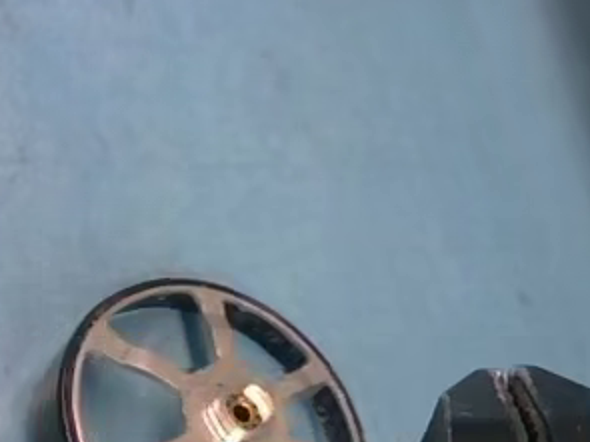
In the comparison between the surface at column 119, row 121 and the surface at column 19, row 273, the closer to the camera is the surface at column 19, row 273.
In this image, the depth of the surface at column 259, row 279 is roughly 263 mm.
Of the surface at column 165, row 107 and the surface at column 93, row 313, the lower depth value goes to the surface at column 93, row 313.
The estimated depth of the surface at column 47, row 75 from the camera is 253 mm.
